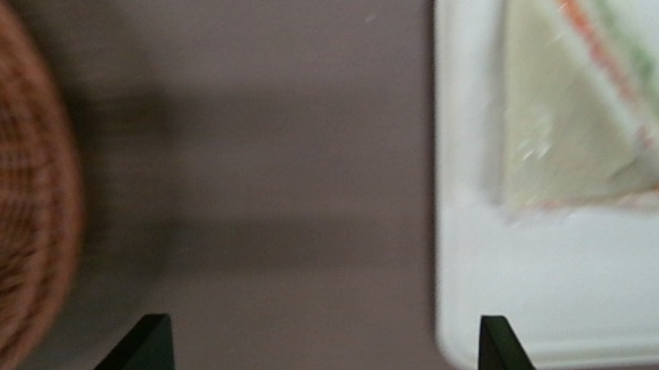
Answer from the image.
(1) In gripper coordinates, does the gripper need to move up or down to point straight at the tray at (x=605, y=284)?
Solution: Shift down.
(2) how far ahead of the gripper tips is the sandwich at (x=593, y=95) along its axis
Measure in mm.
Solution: Roughly 157 millimeters.
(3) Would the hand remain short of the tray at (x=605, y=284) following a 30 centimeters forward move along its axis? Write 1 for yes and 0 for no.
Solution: 0
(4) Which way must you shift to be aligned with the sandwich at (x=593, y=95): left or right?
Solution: My answer: right.
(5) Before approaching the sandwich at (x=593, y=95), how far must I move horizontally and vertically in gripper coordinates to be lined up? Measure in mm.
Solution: Go 147 millimeters right and 63 millimeters up.
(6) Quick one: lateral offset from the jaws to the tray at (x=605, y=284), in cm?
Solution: Roughly 16.8 centimeters right for the tray at (x=605, y=284).
